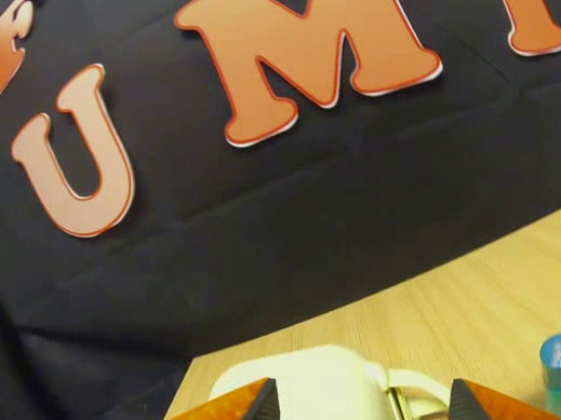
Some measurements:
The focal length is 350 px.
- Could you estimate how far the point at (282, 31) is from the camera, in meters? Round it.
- It's roughly 0.50 meters from the lens.
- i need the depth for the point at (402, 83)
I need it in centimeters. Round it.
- Maybe 51 centimeters.
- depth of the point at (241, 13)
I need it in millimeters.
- Somewhere near 496 millimeters.
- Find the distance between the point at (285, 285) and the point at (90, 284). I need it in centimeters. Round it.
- About 43 centimeters, straight-line.
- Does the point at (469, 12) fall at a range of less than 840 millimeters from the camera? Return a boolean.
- True
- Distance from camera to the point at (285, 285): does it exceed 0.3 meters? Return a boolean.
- True
